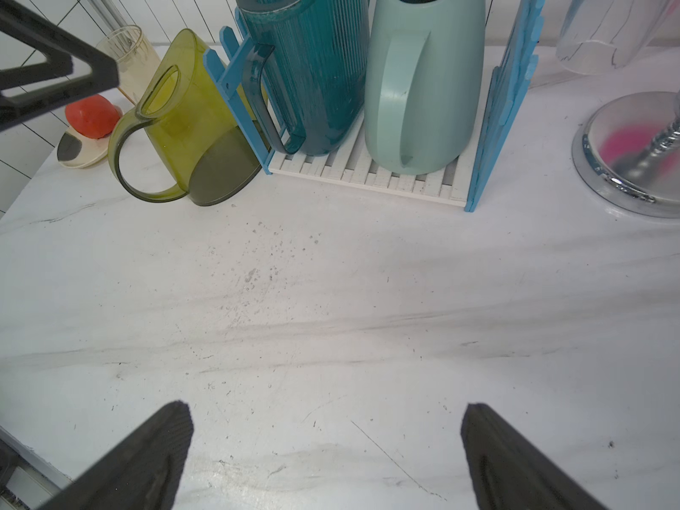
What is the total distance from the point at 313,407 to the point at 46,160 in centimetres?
72.1

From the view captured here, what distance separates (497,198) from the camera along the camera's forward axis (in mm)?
350

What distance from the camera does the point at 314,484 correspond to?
272mm

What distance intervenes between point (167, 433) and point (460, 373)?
0.27 meters

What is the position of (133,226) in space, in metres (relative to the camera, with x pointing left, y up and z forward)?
(0.334, 0.042, 0.448)

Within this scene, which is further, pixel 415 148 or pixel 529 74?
pixel 415 148

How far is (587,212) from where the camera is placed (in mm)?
324

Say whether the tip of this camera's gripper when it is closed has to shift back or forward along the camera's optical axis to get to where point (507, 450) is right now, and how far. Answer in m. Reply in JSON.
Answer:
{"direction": "back", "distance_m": 0.020}

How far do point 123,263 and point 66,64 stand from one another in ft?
1.15

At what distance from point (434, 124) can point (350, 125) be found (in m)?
0.14

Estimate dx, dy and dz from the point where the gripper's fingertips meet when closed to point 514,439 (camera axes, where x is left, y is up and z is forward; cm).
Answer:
(-4.8, 0.6, -1.9)

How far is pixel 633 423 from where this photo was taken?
249 millimetres

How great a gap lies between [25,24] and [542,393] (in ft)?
1.40

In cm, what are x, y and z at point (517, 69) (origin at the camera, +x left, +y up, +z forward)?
(-13.8, 13.5, 22.8)

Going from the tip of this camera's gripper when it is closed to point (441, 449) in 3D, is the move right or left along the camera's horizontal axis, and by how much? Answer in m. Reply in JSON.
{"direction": "right", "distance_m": 0.095}

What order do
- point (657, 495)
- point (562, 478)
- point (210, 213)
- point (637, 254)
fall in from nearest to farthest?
point (562, 478), point (657, 495), point (637, 254), point (210, 213)

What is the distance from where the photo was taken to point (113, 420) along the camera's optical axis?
1.085ft

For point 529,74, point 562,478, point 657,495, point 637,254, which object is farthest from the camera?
point 637,254

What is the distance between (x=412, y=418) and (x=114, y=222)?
1.704 feet

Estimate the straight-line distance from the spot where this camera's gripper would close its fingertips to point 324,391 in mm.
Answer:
224

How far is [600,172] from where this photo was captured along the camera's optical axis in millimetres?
321

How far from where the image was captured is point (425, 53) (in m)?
0.24

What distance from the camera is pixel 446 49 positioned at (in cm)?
24.3

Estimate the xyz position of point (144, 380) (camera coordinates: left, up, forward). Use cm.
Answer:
(24.1, -14.4, 34.3)

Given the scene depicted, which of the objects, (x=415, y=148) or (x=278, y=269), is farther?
(x=278, y=269)

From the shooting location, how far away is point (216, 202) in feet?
1.41

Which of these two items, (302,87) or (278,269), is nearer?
(302,87)
